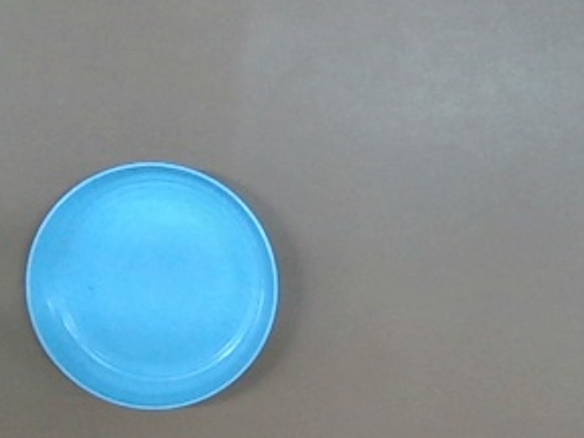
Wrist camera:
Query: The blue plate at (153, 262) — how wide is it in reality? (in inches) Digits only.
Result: 7.8
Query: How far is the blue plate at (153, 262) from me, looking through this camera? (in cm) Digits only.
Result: 63.2
